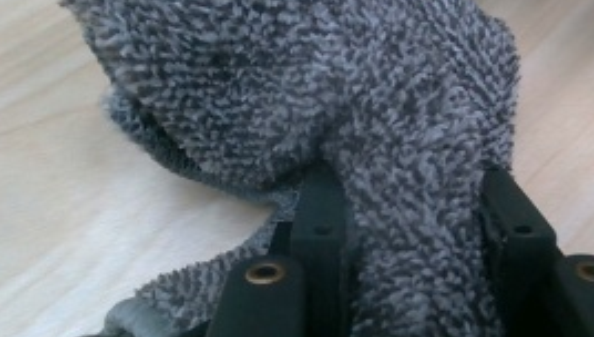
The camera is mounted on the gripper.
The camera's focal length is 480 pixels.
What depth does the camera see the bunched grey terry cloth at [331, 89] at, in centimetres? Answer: Approximately 8.4 cm.
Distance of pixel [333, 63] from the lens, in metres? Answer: It's roughly 0.084 m from the lens.
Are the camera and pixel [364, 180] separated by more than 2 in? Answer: Yes.
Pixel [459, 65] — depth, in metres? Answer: Close to 0.089 m.
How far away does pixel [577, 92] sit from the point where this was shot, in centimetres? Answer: Estimated at 13.3 cm.
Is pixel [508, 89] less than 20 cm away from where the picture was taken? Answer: Yes.
